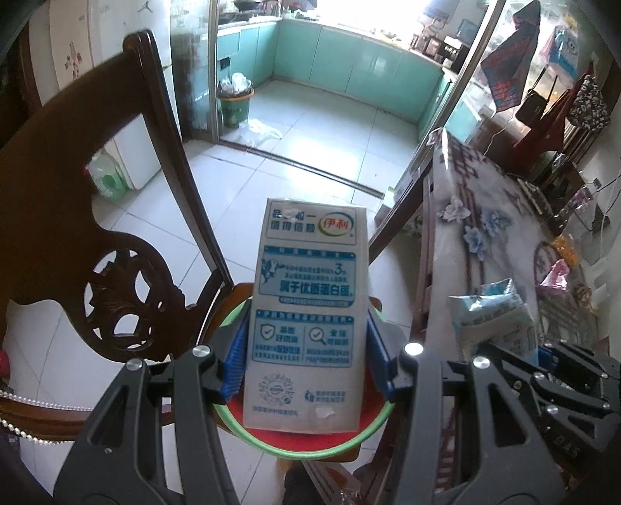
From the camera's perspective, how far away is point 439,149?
48.9cm

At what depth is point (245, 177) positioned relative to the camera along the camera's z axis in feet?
4.311

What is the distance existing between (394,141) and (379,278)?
135.6cm

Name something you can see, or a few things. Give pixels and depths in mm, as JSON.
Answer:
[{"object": "carton", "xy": [306, 314], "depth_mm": 97}, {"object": "bin", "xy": [303, 447], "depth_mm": 221}]

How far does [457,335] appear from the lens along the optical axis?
11.9cm

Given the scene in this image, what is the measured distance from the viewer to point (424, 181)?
60.7 cm

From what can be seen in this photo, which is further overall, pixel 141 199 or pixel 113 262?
pixel 141 199

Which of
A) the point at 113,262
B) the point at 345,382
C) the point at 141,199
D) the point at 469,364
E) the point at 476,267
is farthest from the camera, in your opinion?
the point at 141,199

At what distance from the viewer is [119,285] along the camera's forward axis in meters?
0.210

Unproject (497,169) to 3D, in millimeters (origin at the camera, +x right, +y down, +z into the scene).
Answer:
(551, -218, 513)

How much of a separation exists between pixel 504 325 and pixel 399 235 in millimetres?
1251

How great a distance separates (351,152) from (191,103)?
1.171m

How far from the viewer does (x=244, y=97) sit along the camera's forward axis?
1.375 meters

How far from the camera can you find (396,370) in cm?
7.0

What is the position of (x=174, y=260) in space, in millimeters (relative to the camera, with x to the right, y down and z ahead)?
(-621, 78, 979)

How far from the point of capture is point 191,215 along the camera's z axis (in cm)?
33.7

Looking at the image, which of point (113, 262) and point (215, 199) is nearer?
point (113, 262)

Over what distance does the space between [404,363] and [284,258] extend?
0.213 feet
